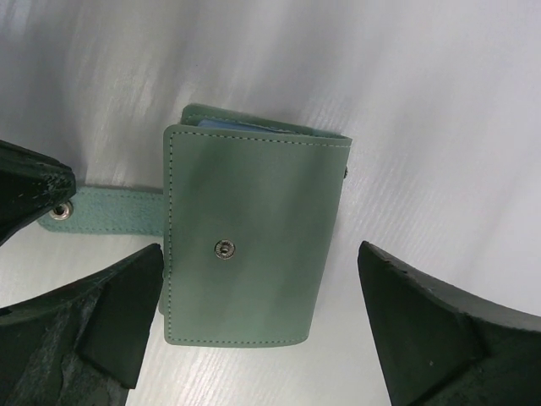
- Using depth, how far is the green card holder at pixel (x=254, y=228) from the white bench at pixel (x=439, y=101), in cm?
- about 10.7 centimeters
- Is the camera more than 30 centimeters away from the green card holder at pixel (x=254, y=228)? (Y/N)
- N
- What's the distance between the point at (x=446, y=381) and the point at (x=396, y=146), in cm?
- about 11.1 centimeters
